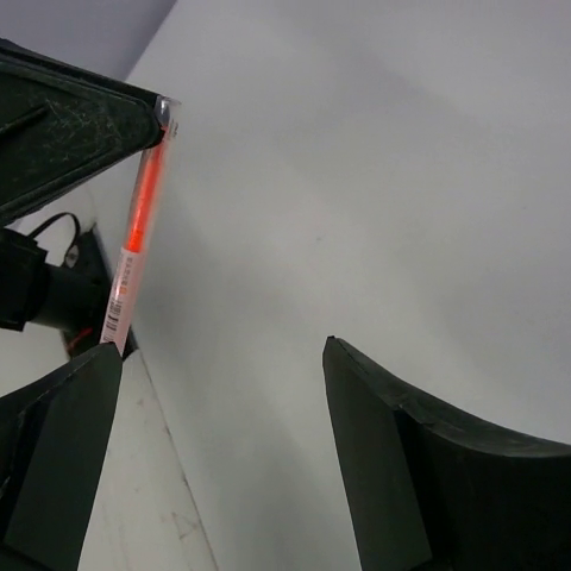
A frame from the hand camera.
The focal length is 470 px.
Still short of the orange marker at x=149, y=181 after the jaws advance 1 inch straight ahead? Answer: Yes.
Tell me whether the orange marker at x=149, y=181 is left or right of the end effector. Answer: Left.
